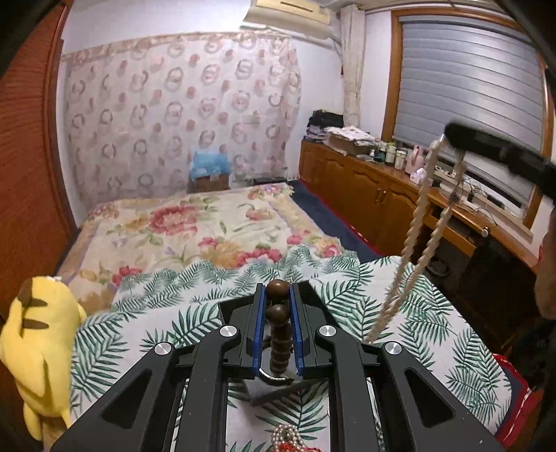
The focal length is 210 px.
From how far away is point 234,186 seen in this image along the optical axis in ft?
6.867

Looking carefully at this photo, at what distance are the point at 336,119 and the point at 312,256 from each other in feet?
5.569

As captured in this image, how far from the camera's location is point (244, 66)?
1487 mm

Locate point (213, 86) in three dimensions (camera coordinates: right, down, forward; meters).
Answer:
(-0.575, -1.343, 1.498)

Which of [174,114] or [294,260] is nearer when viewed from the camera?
[294,260]

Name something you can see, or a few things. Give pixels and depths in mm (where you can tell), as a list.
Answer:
- dark wooden post (278, 323): 107 mm
- cream bead necklace (417, 223)
- fern-print bed (400, 306)

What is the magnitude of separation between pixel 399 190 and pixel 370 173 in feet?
0.958

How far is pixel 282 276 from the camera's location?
2.362ft

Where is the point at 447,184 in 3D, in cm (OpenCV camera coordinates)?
(128.9, -40.2, 121.6)

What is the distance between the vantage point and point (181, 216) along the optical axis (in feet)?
3.483

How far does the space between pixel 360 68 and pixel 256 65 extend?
40.80 inches

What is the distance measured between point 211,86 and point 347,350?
2079 mm

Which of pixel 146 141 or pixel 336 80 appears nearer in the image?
pixel 146 141

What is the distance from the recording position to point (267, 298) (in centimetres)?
11.6

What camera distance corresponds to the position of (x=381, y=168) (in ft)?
4.736

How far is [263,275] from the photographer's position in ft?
2.370

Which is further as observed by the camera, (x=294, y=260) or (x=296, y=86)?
(x=296, y=86)

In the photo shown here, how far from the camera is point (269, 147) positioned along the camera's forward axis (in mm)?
2016
